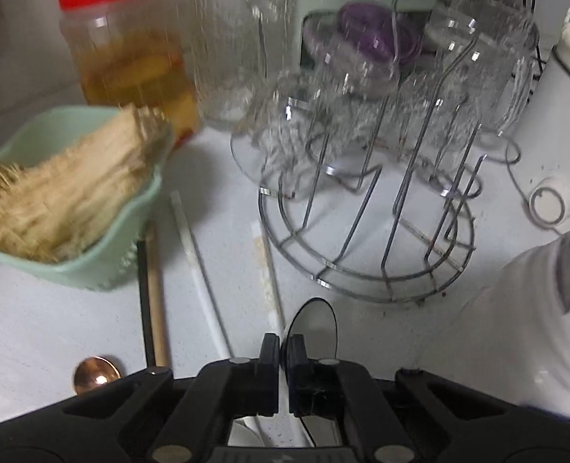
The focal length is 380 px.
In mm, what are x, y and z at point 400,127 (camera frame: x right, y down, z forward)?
(86, -78, 267)

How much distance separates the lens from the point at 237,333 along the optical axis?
0.219 m

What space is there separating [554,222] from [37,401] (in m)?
0.408

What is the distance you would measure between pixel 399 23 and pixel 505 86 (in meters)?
0.128

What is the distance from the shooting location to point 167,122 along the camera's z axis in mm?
228

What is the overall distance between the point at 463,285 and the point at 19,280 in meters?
0.324

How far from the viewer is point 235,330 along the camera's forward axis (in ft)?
0.722

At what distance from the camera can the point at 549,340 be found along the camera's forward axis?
0.099 metres

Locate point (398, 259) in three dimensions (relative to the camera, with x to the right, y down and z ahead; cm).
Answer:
(8.0, 1.9, 25.7)

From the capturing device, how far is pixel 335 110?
0.709ft

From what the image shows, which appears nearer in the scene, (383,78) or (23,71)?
(383,78)

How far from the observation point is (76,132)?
0.848ft

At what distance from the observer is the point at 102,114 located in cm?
24.9

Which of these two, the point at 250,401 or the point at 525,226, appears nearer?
the point at 250,401

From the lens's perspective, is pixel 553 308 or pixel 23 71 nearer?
pixel 553 308

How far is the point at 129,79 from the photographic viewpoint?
0.248 m

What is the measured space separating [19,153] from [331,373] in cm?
27.2

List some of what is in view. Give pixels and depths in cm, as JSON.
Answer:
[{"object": "wooden chopstick", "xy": [156, 306], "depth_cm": 22.1}, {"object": "copper spoon", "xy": [96, 371], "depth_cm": 19.0}]
